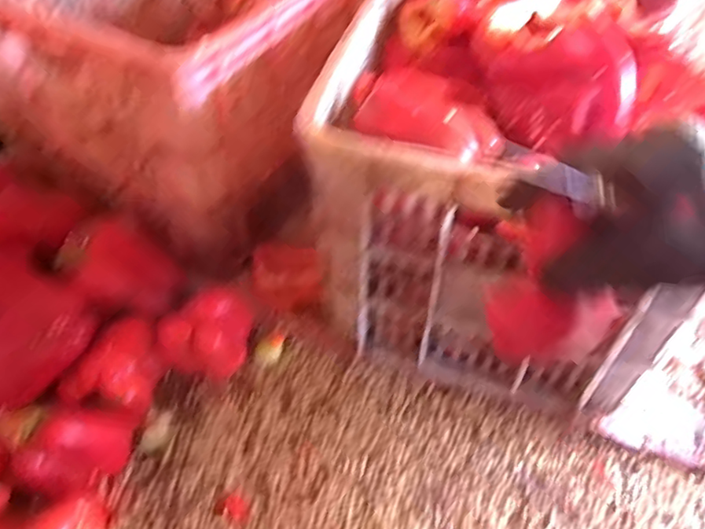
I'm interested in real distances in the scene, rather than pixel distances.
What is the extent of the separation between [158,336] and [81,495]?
153mm

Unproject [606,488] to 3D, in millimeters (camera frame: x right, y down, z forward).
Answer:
(245, 214, 561)

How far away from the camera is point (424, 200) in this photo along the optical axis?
17.17 inches

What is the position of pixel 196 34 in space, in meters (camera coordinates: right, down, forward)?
(-0.240, -0.354, 0.872)

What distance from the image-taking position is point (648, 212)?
0.263 meters

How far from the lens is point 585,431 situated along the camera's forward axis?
0.592 metres

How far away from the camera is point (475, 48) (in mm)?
562

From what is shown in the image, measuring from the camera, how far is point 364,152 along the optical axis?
0.423 meters

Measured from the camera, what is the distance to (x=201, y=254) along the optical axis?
0.643 metres

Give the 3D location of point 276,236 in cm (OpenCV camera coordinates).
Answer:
(-8.9, -3.4, 68.3)

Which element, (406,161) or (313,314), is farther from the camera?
(313,314)

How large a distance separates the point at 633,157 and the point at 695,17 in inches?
20.31

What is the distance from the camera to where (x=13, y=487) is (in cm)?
47.5

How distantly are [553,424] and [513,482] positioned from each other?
0.251ft

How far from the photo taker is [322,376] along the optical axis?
0.628 meters

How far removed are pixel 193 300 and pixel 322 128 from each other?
27.4cm

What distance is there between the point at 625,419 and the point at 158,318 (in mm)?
487

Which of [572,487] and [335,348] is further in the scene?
[335,348]

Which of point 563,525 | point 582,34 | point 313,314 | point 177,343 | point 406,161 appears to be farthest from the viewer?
point 313,314

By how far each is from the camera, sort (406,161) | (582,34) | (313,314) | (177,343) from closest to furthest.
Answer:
(406,161) < (582,34) < (177,343) < (313,314)

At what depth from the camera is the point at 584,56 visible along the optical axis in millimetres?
468

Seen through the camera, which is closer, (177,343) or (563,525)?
(563,525)

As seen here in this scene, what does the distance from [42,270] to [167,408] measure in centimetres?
18.7
